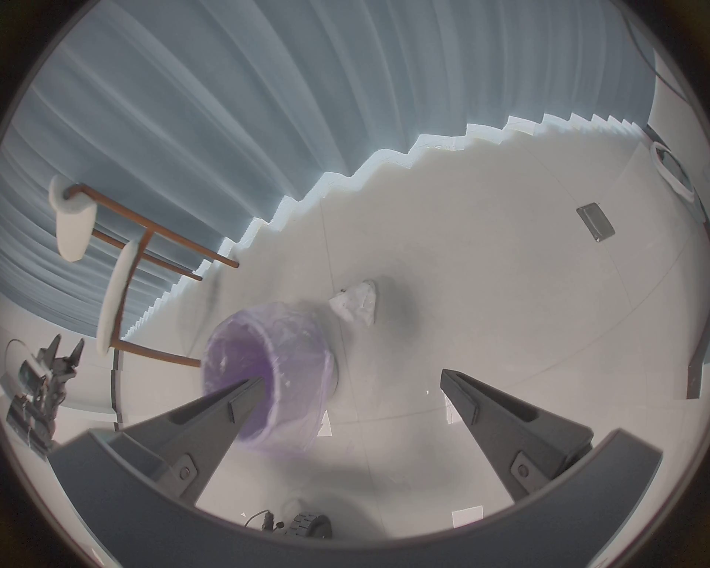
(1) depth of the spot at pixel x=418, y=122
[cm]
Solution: Around 51.3 cm.
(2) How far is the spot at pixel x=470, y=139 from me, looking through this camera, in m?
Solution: Around 0.503 m.
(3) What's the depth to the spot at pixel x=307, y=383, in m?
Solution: Around 0.289 m.
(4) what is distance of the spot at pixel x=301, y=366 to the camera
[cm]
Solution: Around 28.5 cm.
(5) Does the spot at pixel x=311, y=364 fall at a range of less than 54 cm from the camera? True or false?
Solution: True.
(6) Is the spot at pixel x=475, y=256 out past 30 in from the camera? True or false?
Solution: False.
